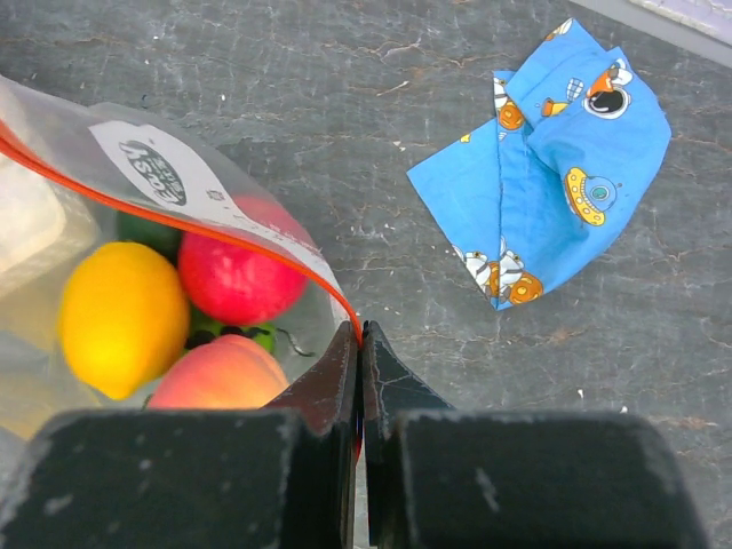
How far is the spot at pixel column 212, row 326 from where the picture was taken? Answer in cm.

~28.8 cm

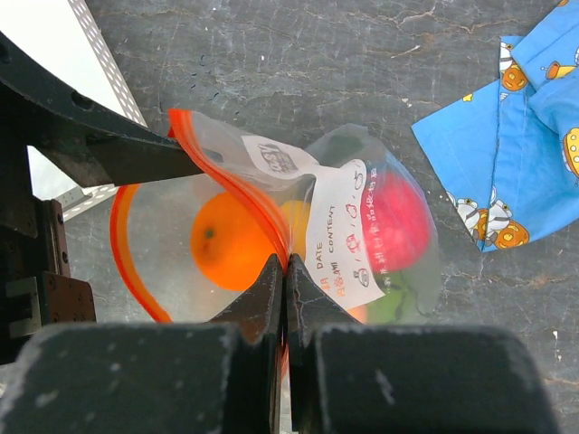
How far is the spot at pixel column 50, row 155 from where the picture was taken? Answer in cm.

~15.2 cm

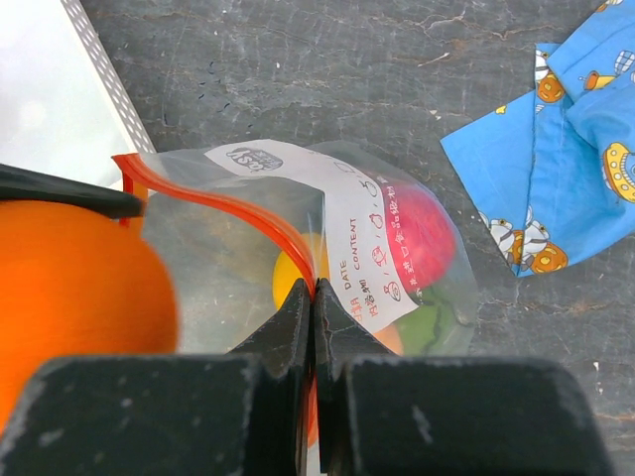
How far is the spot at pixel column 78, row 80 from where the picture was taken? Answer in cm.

~39.0 cm

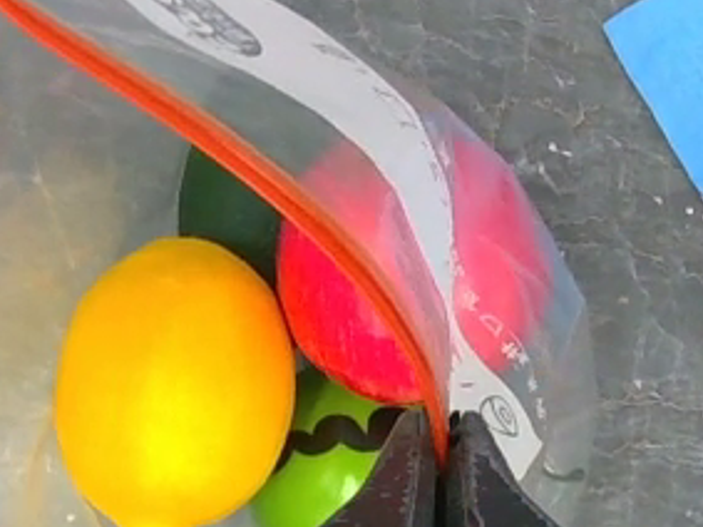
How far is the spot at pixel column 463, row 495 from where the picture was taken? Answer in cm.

~10.6 cm

